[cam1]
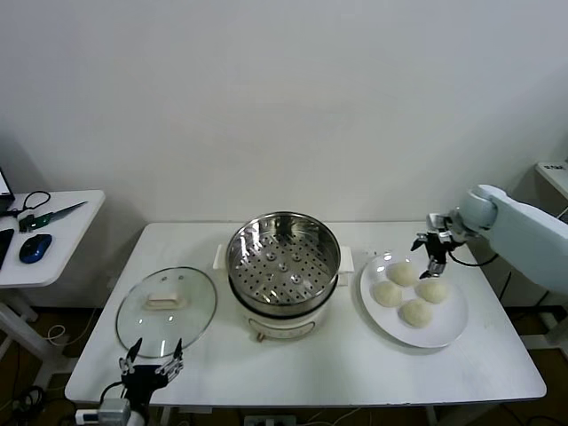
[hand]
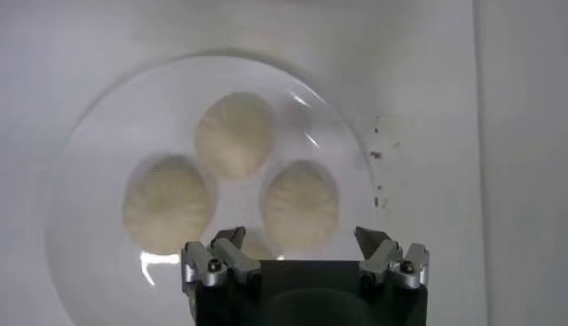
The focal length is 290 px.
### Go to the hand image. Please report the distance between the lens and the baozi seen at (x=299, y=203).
32.1 centimetres

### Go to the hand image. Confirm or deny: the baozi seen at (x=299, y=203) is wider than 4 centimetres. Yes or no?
Yes

